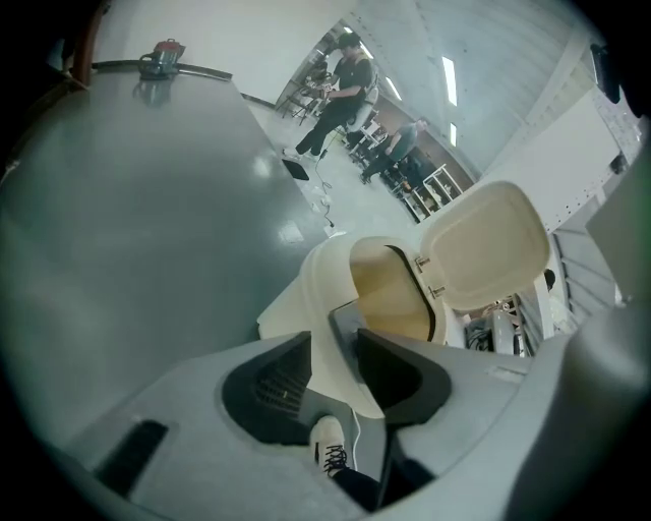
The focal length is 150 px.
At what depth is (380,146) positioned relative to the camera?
10.413 ft

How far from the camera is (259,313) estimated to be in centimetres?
43.0

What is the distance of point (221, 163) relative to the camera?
1.921 ft

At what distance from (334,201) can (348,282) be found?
68.35 inches

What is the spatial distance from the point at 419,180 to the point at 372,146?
6.490 ft

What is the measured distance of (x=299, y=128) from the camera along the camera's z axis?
95.46 inches

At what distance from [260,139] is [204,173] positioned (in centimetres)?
62.1

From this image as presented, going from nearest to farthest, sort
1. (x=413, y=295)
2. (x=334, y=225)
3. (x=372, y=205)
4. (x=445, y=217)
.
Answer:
(x=445, y=217)
(x=413, y=295)
(x=334, y=225)
(x=372, y=205)

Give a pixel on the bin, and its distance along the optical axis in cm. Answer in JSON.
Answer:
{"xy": [323, 281], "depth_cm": 13.4}

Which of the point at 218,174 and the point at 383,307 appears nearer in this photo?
the point at 383,307

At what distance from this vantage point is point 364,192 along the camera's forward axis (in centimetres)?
263.0

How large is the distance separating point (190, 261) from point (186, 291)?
0.093 metres

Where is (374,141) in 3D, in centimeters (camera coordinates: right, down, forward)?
(114.8, -291.9, 320.3)

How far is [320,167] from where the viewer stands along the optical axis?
2.029 meters

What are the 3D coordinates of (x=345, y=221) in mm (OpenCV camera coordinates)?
(186, -422, 1681)

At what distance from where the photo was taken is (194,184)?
46.4 centimetres

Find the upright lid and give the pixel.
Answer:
(486,244)

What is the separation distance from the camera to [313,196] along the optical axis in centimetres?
149.3

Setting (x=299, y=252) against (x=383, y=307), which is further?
(x=299, y=252)
